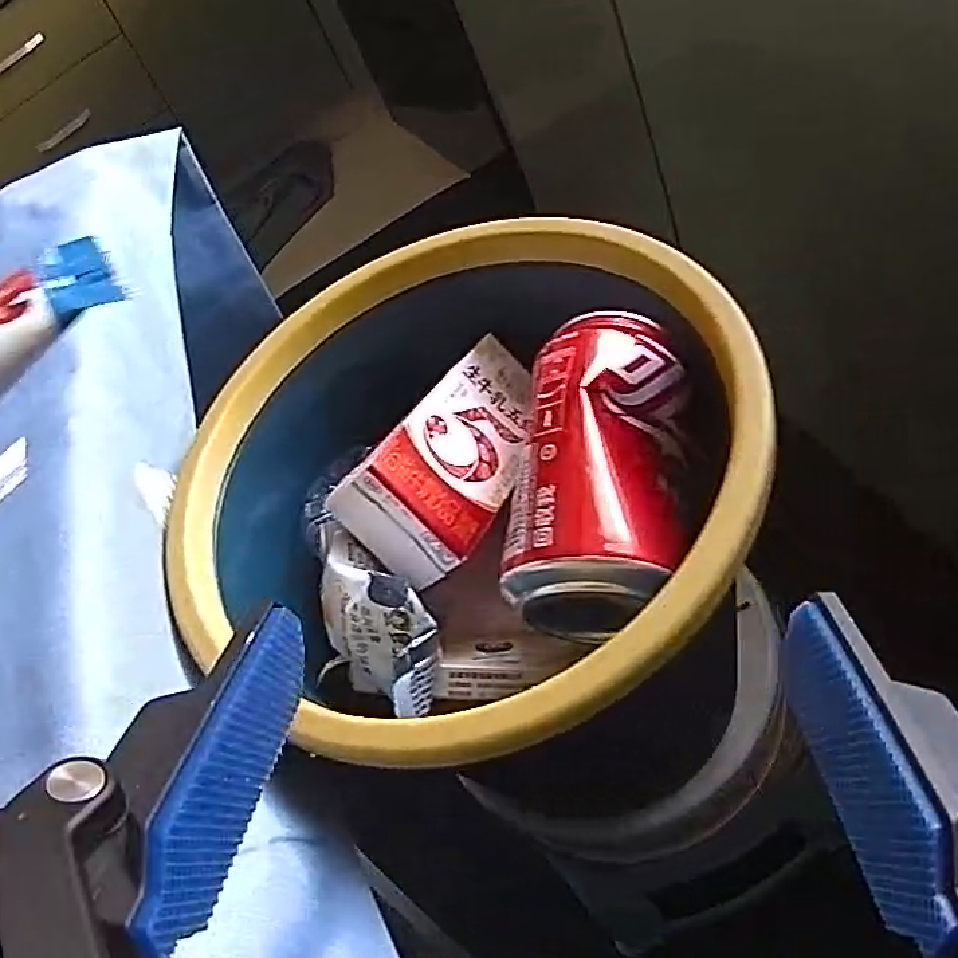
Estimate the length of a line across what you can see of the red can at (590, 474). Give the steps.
Actual size ≈ 5.2 cm
Edge pixels: (522, 466), (672, 485)
Size in pixels = √((672 − 522)² + (485 − 466)²) = 151 px
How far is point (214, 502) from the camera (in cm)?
31.2
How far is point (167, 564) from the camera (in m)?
0.28
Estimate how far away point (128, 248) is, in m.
0.42
